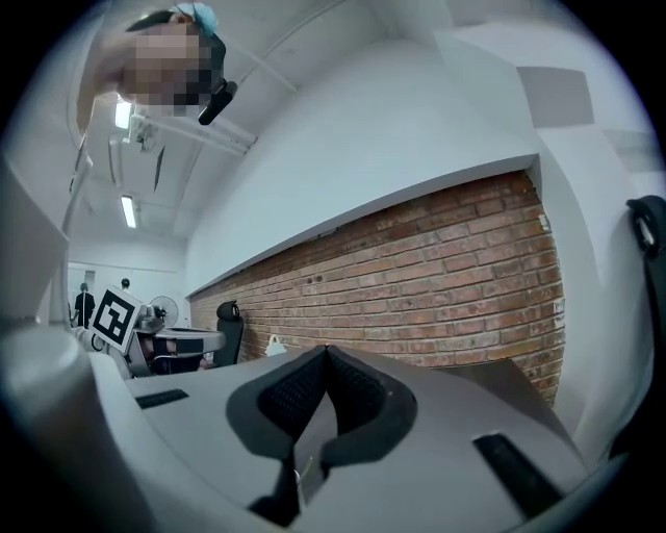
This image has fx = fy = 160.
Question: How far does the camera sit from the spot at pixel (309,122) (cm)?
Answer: Close to 80.8 cm.

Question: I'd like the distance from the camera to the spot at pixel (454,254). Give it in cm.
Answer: The depth is 48.6 cm.

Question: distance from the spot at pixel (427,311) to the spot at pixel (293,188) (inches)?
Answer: Close to 34.3 in.

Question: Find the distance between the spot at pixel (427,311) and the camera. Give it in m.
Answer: 0.525 m from the camera.

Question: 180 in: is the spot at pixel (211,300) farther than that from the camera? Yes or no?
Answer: No.

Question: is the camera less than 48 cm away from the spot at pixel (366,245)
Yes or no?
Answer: No.

